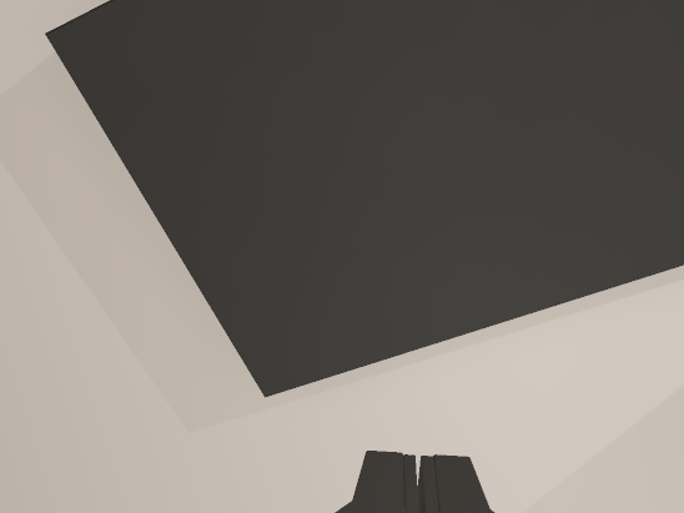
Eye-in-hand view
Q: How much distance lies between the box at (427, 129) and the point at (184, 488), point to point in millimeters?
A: 244
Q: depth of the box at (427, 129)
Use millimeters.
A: 193
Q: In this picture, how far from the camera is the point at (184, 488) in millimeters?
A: 320
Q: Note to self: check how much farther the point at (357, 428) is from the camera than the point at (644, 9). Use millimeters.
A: 120
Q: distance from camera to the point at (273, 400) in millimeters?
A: 287
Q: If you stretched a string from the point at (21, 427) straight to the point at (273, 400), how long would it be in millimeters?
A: 139
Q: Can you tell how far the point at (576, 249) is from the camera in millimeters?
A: 209
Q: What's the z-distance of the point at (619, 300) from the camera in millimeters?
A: 248
